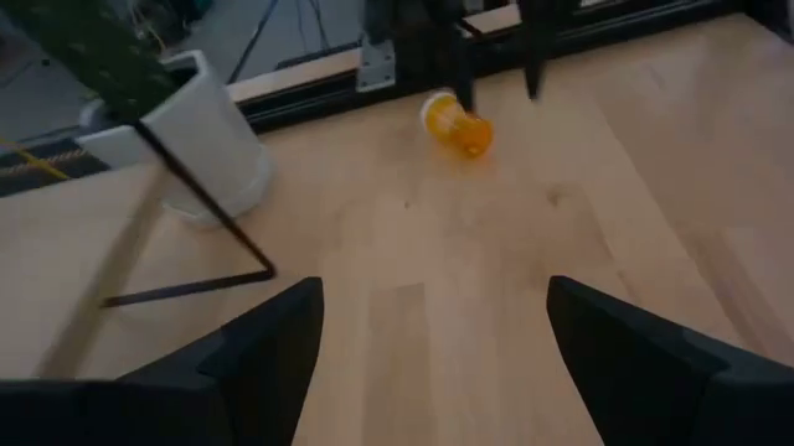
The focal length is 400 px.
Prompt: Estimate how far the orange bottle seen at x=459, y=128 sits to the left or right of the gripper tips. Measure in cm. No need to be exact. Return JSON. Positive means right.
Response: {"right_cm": 5}

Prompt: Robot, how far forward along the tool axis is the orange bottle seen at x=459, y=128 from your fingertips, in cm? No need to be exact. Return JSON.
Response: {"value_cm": 30}

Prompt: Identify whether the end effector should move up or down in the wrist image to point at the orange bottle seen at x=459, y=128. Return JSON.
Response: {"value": "up"}

